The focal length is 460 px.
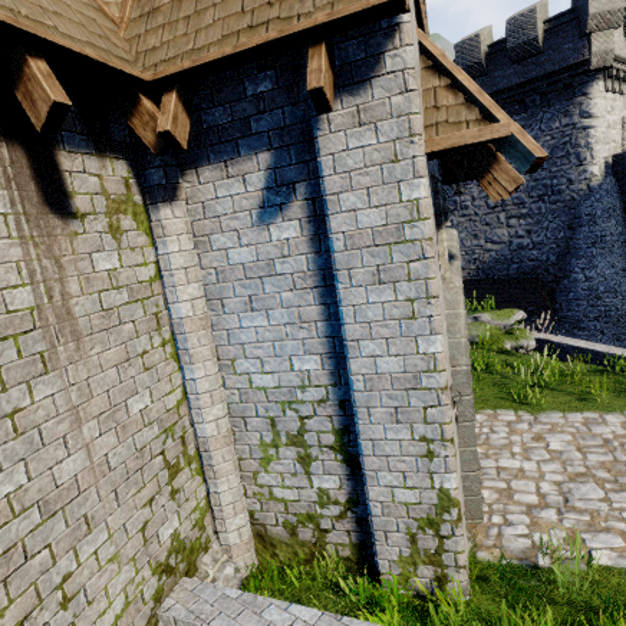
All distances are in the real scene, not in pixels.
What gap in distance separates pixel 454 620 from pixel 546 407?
19.8ft

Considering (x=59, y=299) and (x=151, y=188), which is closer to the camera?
(x=59, y=299)

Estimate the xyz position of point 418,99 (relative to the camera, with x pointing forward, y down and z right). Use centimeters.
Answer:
(421, -190, 93)

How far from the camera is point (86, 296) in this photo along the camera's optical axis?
13.8ft

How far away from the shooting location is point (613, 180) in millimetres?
21315

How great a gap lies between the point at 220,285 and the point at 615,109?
23874 millimetres

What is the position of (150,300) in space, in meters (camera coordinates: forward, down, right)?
(5.07, -0.13, -1.84)

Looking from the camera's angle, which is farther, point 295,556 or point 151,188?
point 295,556

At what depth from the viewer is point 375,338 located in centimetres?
473

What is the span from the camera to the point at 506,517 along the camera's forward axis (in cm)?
637

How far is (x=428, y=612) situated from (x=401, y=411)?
2.26 metres

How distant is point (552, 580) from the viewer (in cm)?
522

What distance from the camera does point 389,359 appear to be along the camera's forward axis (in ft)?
15.5

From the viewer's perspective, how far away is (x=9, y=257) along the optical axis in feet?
11.5

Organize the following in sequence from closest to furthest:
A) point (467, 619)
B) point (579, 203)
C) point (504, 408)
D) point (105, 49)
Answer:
1. point (105, 49)
2. point (467, 619)
3. point (504, 408)
4. point (579, 203)

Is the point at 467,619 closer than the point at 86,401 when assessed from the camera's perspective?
No

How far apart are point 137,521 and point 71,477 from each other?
40.7 inches

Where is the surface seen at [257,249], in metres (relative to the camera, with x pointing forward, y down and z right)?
(5.13, -0.71, -0.63)

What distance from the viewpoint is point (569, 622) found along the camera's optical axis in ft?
14.4

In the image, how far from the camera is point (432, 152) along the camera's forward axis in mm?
4467

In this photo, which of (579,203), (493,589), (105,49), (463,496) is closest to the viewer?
(105,49)

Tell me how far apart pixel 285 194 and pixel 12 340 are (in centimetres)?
291

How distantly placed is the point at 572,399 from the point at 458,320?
216 inches
